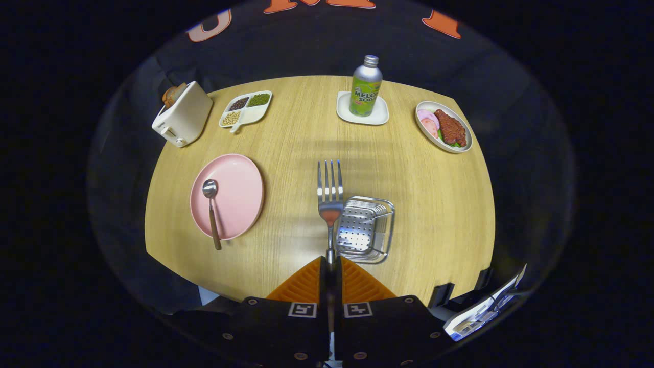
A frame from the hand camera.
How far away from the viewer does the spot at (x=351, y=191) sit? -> The spot at (x=351, y=191) sits about 33.0 centimeters away.
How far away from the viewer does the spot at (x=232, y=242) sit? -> The spot at (x=232, y=242) sits about 30.2 centimeters away.
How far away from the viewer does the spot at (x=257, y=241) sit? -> The spot at (x=257, y=241) sits about 30.3 centimeters away.
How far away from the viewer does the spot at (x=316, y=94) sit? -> The spot at (x=316, y=94) sits about 41.9 centimeters away.
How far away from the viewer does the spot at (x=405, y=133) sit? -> The spot at (x=405, y=133) sits about 37.2 centimeters away.
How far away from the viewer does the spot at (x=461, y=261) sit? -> The spot at (x=461, y=261) sits about 27.4 centimeters away.
